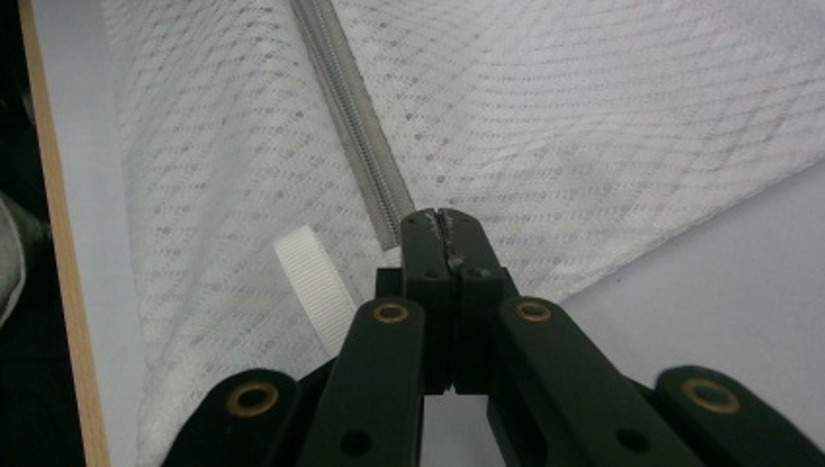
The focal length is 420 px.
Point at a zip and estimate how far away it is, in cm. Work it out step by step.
Location: (355, 127)
Edges: (337, 126), (371, 113)
Span in the image = √((371 - 337)² + (126 - 113)²) = 36 px
True span ≈ 1.2 cm
Distance from the camera = focal length · true span / span in the image = 420 · 1.2 / 36 = 14.0 cm
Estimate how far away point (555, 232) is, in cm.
11.0
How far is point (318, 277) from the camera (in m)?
0.090
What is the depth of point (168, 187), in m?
0.138
